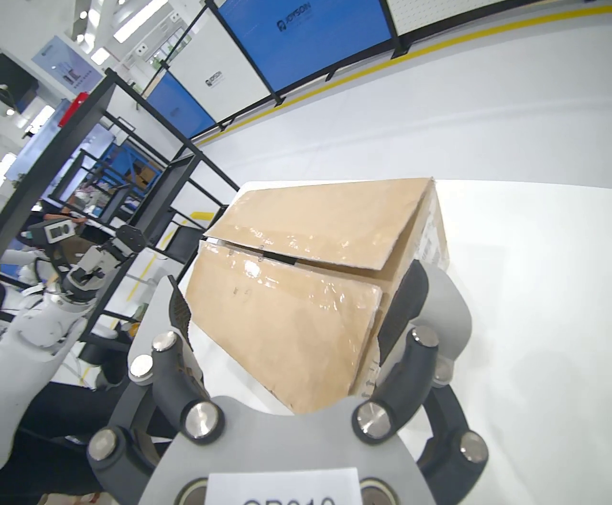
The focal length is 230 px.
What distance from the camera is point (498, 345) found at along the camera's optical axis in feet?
0.835

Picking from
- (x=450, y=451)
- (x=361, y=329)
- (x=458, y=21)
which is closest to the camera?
(x=450, y=451)

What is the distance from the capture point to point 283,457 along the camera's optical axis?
0.050 meters

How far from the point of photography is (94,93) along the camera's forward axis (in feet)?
2.024

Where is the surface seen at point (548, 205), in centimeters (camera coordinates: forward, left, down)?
(28.9, -32.2, -6.3)

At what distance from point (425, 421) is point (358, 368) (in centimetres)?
17.2

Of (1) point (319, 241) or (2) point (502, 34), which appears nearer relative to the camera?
(1) point (319, 241)

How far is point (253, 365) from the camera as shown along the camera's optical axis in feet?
0.730

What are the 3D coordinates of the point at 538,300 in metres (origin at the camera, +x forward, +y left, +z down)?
(0.252, -0.265, 0.055)

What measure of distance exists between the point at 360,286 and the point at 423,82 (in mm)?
1983

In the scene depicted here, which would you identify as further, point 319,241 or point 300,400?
point 319,241

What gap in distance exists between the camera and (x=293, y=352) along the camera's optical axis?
20.3 cm

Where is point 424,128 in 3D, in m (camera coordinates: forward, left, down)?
(1.328, -0.699, -0.731)

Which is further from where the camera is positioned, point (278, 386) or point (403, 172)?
point (403, 172)

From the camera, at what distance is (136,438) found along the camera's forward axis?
6.1 centimetres

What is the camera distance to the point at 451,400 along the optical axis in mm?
73

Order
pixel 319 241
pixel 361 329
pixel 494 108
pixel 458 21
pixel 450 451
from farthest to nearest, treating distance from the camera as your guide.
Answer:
pixel 458 21 > pixel 494 108 > pixel 319 241 > pixel 361 329 > pixel 450 451

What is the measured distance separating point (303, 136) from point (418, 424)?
2271 millimetres

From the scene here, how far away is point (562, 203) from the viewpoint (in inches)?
11.06

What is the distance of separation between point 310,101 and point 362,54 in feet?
2.164

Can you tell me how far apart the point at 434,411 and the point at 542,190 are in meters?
0.393

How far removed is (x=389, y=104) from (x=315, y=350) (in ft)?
6.397

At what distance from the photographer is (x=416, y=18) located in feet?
5.364
